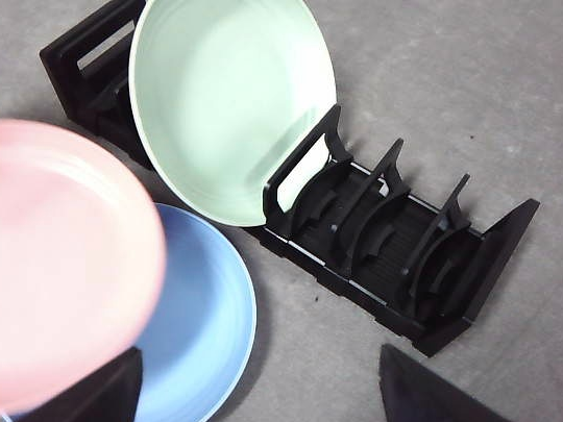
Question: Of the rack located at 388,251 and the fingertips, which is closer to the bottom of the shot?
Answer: the fingertips

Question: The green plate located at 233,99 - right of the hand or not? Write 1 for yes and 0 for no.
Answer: 0

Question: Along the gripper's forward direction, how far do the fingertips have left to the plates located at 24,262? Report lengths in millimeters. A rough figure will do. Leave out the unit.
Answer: 195

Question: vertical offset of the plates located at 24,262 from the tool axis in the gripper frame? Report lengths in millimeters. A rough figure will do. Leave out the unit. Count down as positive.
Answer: 54

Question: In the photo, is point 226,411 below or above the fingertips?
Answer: below

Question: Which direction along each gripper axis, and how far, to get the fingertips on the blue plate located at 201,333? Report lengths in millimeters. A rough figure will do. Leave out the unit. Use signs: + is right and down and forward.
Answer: [-46, 121, 211]

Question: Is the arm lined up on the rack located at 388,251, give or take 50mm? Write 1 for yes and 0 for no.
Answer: 0

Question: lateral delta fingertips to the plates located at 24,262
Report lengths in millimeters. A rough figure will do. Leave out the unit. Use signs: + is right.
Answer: -162

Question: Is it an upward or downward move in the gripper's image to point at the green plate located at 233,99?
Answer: up

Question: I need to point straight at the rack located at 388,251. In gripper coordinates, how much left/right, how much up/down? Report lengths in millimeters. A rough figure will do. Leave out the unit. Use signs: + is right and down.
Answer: [109, 75]

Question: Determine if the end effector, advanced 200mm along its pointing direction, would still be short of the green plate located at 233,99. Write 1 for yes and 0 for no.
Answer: 1

